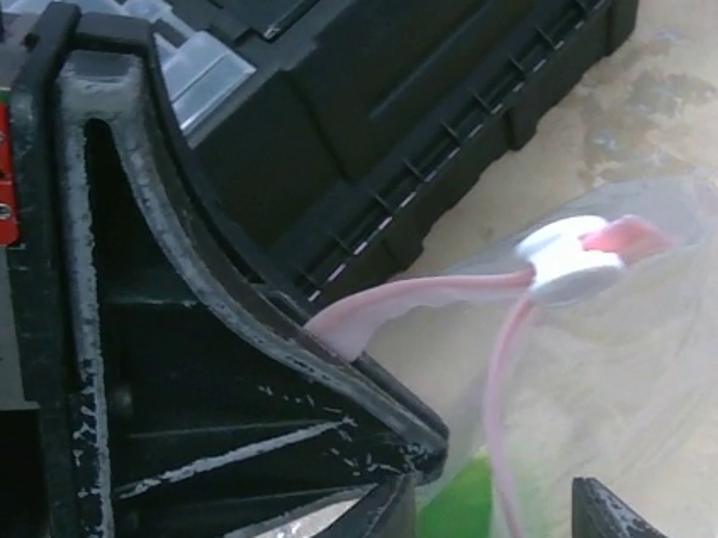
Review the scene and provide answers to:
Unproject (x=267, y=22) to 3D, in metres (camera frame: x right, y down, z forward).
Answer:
(-0.039, -0.109, 0.347)

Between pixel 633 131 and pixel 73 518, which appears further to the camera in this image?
pixel 633 131

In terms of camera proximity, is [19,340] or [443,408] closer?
[19,340]

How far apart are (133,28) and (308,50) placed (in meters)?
0.199

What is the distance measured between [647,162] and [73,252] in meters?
0.447

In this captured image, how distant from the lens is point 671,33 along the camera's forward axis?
1.733ft

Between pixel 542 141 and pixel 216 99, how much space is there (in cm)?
26.6

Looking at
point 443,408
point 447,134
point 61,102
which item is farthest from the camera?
point 443,408

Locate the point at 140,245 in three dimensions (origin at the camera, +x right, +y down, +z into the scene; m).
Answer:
(-0.035, -0.004, 0.130)

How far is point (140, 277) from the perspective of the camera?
0.436 ft

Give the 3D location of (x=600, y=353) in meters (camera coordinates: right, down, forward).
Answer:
(0.151, 0.053, 0.444)

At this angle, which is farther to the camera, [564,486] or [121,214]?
[564,486]

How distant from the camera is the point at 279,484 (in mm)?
170

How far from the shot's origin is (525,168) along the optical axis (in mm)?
515

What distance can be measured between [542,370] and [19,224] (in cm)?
38.2

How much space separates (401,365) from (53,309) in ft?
1.229

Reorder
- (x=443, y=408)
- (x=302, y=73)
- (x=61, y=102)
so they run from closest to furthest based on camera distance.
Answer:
(x=61, y=102) < (x=302, y=73) < (x=443, y=408)

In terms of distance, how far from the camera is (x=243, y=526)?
166 mm

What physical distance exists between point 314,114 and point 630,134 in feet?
0.852

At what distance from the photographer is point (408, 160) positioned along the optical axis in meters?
0.400

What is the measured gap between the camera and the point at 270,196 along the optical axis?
0.366m

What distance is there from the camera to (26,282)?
4.52 inches

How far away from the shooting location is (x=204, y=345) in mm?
146
